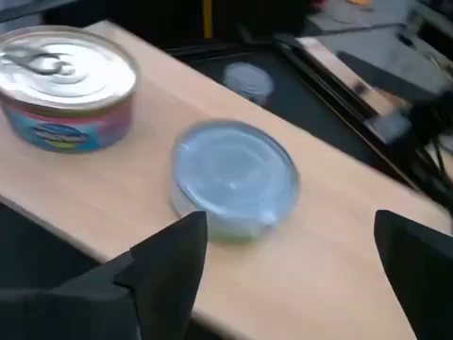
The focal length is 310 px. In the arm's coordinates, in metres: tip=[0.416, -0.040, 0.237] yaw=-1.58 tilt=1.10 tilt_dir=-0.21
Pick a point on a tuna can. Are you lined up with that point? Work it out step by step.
Tuna can: at (62, 74)
Going straight down, the gripper lands at: (218, 306)
Gap right in the picture ~ -0.122 m
Gap up in the picture ~ 0.117 m
Picture right, in the arm's axes = (cos(yaw), sin(yaw)) = (cos(-1.58), sin(-1.58)) = (-0.009, -1.000)
Picture up, in the arm's axes = (-sin(yaw), cos(yaw)) = (1.000, -0.009)
Move = gap right * picture right + gap up * picture up = -0.122 * (-0.009, -1.000) + 0.117 * (1.000, -0.009) = (0.118, 0.121) m
New position = tip + move = (0.416, -0.040) + (0.118, 0.121) = (0.534, 0.081) m
Length of the move = sqrt(0.118**2 + 0.121**2) = 0.169 m
Lined up (within 0.02 m)? 0.169 >= 0.02, so no
